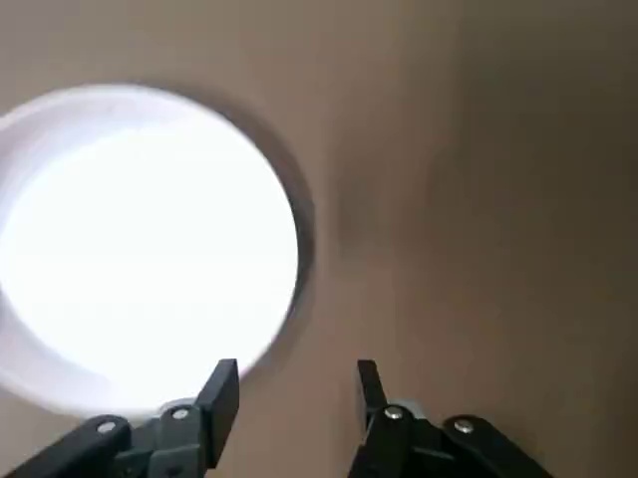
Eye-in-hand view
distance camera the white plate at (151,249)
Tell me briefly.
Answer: About 23.3 cm.
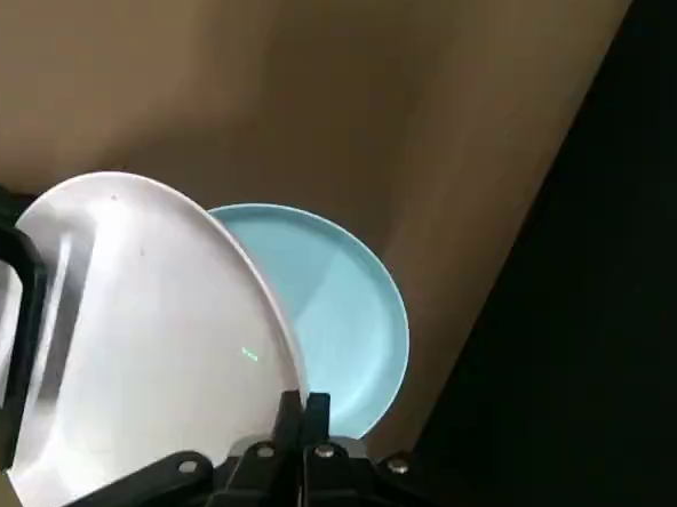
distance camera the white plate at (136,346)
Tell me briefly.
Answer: About 16.9 cm.
